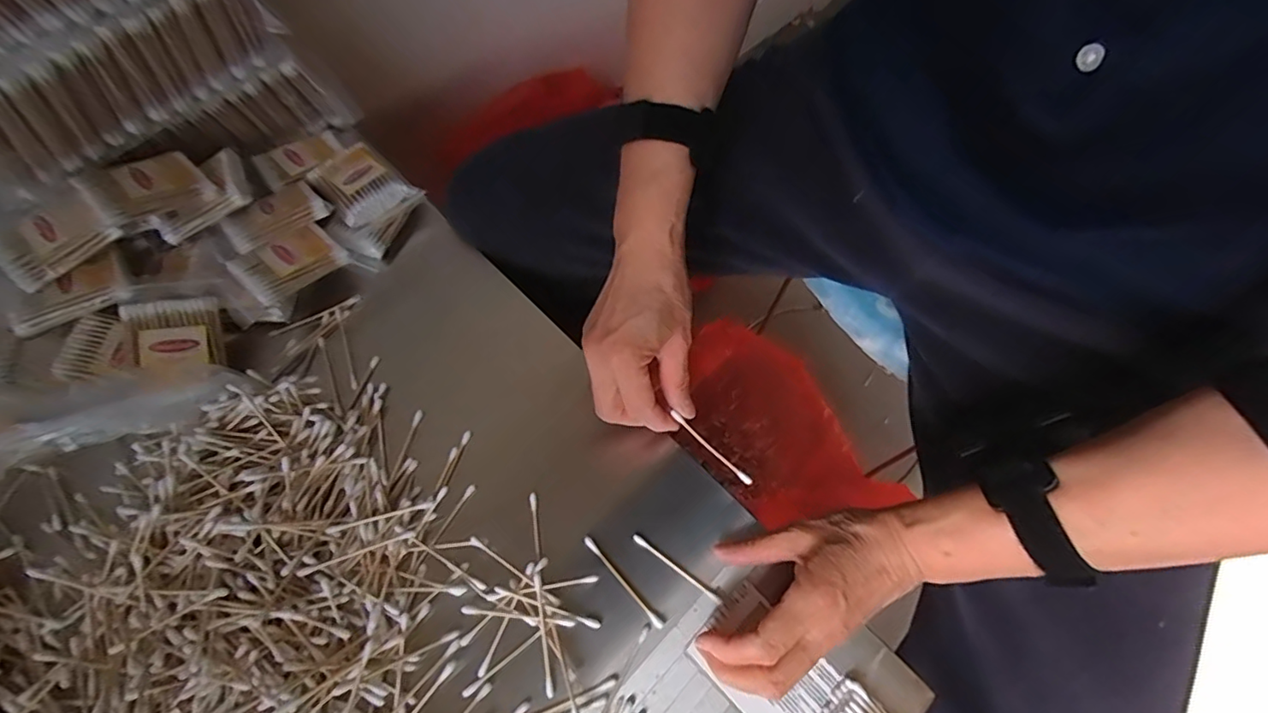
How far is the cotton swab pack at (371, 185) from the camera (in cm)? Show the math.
Endpoints: (339, 155), (390, 216)
True size ≈ 6.7 cm
Size in pixels = √((390 − 339)² + (216 − 155)²) = 80 px
Focal length ≈ 550 px
Distance = focal length × true size ÷ size in pixels = 550 × 6.7 ÷ 80 = 46.1 cm
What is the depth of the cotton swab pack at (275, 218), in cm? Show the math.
Endpoints: (228, 240), (322, 198)
True size ≈ 8.3 cm
Size in pixels = √((322 − 228)² + (240 − 198)²) = 103 px
Distance = focal length × true size ÷ size in pixels = 550 × 8.3 ÷ 103 = 44.3 cm
